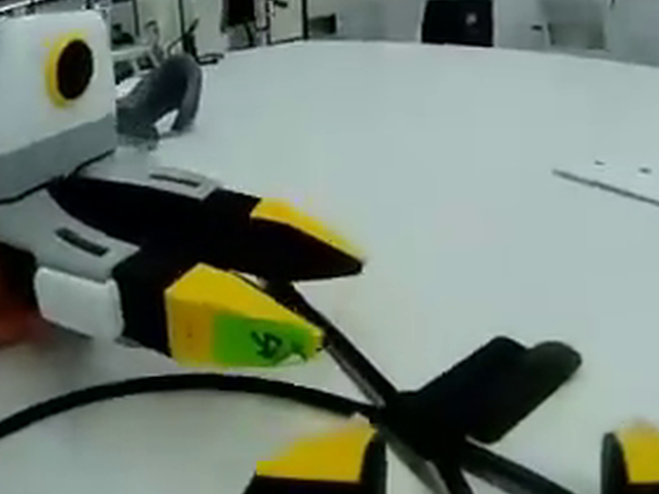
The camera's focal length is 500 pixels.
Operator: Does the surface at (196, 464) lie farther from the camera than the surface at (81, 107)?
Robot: no
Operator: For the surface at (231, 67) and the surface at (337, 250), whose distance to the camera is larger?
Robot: surface at (231, 67)
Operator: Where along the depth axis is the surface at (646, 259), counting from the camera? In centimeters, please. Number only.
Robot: 21.3
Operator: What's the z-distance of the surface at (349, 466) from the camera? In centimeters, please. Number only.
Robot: 9.8
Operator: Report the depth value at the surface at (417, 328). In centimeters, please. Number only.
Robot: 20.3
